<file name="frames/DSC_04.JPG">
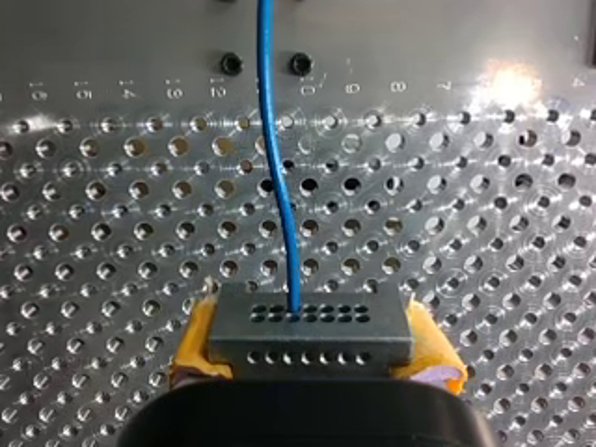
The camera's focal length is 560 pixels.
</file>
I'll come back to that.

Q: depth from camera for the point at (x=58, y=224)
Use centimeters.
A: The depth is 27.0cm.
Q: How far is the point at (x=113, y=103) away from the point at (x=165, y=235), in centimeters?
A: Somewhere around 6.5cm.
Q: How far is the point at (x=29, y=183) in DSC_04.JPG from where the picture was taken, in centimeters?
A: Approximately 26.4cm.
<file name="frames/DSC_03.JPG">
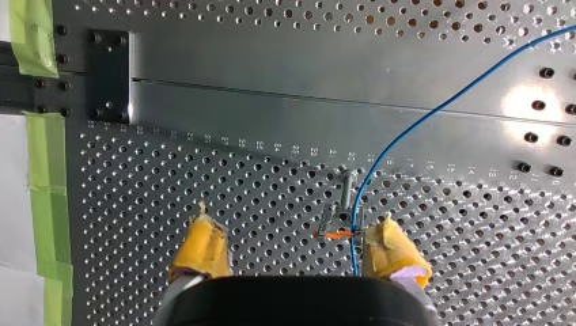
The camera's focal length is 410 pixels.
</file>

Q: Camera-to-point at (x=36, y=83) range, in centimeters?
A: That's 46.9cm.
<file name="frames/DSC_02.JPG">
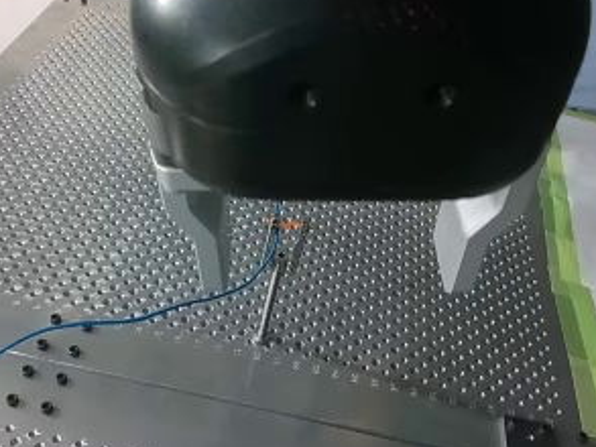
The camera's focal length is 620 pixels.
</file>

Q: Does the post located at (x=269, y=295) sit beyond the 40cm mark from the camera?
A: Yep.
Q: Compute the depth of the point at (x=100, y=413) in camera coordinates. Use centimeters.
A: The camera is 53.3cm from the point at (x=100, y=413).
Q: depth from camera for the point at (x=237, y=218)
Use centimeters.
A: That's 74.3cm.
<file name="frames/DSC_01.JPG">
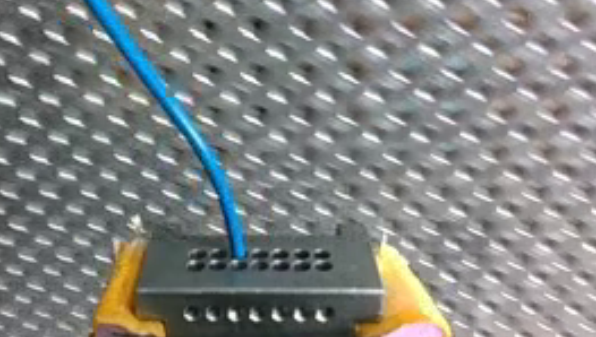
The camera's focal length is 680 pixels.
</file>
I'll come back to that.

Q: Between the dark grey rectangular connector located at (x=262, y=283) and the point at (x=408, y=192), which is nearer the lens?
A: The dark grey rectangular connector located at (x=262, y=283) is nearer the lens.
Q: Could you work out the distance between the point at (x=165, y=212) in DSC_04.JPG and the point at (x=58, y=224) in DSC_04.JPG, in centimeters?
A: Estimated: 5.0cm.
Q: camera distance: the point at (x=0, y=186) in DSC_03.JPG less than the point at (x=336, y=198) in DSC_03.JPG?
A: Nope.
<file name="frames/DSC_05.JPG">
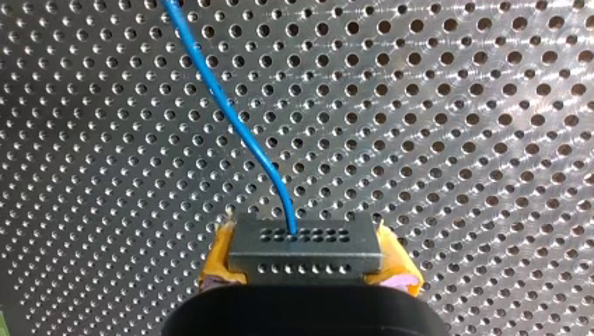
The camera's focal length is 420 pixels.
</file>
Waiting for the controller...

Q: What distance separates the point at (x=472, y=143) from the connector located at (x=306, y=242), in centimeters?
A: Close to 21.6cm.
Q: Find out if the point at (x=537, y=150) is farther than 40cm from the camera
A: Nope.
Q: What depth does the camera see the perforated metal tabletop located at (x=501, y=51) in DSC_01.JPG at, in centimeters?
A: Its depth is about 27.4cm.
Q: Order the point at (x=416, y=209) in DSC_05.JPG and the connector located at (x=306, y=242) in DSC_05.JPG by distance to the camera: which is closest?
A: It's the connector located at (x=306, y=242) in DSC_05.JPG.
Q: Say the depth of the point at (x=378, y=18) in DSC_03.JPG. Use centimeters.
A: 39.4cm or so.
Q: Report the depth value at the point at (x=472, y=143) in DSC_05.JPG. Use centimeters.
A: Approximately 29.0cm.
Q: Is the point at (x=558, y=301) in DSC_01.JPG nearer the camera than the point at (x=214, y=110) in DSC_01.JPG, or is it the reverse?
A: The point at (x=214, y=110) in DSC_01.JPG, by the look of it.
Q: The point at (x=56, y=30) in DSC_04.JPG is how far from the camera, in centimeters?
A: It's about 24.6cm away.
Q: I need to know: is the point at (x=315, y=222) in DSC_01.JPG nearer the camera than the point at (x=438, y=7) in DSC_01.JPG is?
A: Nope.
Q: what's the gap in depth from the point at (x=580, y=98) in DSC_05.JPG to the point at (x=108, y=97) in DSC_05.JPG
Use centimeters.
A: 6.7cm behind.
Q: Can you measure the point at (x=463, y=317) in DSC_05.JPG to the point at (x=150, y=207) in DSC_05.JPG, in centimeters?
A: Around 28.2cm.
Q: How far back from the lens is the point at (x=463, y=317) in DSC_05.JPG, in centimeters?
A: Its depth is about 35.5cm.
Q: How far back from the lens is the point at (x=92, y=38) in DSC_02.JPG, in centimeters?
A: 97.8cm or so.
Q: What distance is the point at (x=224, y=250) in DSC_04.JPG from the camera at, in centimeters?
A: Roughly 27.3cm.
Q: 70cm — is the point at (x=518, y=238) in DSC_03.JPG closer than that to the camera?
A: Yep.
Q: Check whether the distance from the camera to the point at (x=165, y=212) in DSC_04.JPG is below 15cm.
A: Nope.
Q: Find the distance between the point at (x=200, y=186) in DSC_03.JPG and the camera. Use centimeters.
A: About 46.7cm.
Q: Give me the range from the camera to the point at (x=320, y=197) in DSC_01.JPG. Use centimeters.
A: I'd say 31.5cm.
